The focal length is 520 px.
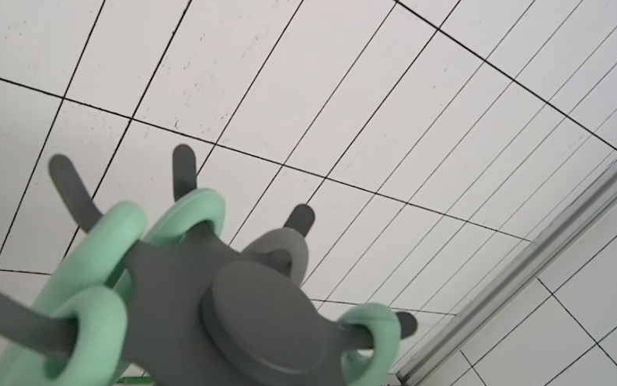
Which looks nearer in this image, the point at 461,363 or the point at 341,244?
the point at 341,244

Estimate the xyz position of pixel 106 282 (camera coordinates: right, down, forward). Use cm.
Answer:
(-3.8, 1.6, 9.4)

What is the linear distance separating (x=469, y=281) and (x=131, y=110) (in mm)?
576

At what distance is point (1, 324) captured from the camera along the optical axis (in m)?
0.077

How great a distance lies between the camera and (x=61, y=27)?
316 millimetres

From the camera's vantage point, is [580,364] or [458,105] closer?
[458,105]

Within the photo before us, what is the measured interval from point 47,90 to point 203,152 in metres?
0.136

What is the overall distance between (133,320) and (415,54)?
0.419m

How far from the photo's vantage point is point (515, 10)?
0.492 meters

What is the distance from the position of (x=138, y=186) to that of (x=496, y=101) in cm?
36.0

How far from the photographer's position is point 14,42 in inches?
12.08

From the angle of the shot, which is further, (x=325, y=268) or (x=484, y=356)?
(x=484, y=356)

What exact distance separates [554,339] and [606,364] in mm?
64

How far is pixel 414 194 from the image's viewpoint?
0.603m

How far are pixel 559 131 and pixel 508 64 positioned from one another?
0.158m

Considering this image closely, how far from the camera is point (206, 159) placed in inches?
17.22

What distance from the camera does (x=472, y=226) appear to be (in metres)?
0.707

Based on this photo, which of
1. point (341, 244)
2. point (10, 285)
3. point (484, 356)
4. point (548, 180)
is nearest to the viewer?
point (10, 285)

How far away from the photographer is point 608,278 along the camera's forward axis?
76.9 cm

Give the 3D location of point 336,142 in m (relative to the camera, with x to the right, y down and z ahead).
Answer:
(0.022, -0.043, 0.495)

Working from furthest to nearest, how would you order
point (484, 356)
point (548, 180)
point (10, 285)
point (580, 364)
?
1. point (484, 356)
2. point (580, 364)
3. point (548, 180)
4. point (10, 285)

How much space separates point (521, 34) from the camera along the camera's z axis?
0.515 m

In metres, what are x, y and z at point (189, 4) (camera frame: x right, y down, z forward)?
(-0.081, -0.120, 0.346)
